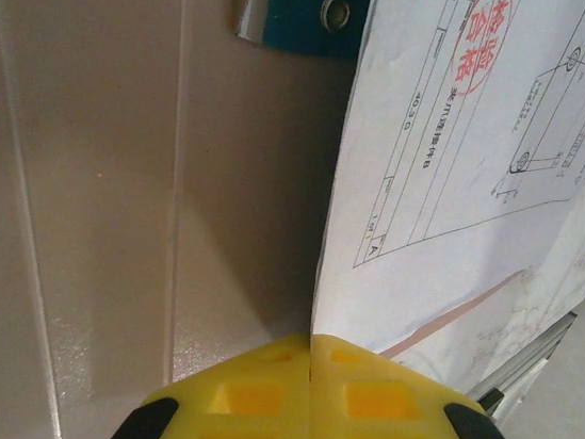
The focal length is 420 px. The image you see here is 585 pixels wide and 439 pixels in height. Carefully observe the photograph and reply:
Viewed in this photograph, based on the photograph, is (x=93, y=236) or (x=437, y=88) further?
(x=437, y=88)

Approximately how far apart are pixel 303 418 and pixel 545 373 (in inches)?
25.96

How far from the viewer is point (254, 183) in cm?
8.0

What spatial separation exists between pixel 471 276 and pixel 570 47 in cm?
9.3

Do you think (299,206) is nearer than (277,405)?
No

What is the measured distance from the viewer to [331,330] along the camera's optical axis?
0.11m

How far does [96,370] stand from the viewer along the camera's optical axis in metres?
0.08

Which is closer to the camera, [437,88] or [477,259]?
[437,88]

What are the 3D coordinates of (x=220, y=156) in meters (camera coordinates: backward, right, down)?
(-0.072, -0.012, -0.011)

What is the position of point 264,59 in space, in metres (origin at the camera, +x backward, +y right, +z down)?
(-0.068, -0.004, -0.026)

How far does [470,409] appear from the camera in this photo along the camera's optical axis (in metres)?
0.06

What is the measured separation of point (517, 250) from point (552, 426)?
540mm

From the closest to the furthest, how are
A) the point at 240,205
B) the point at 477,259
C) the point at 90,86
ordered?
the point at 90,86
the point at 240,205
the point at 477,259

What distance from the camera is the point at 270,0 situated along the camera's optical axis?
0.06 metres

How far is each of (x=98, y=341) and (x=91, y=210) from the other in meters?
0.03

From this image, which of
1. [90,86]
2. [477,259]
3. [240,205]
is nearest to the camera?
[90,86]

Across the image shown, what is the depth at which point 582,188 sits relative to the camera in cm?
22.6

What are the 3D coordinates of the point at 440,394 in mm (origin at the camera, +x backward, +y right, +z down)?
(-65, 24, 28)

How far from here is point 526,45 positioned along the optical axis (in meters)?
0.11

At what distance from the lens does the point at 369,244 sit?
0.10m

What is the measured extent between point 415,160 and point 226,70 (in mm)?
52

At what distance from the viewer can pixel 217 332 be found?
0.312ft

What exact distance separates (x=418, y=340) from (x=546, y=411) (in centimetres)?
56.8
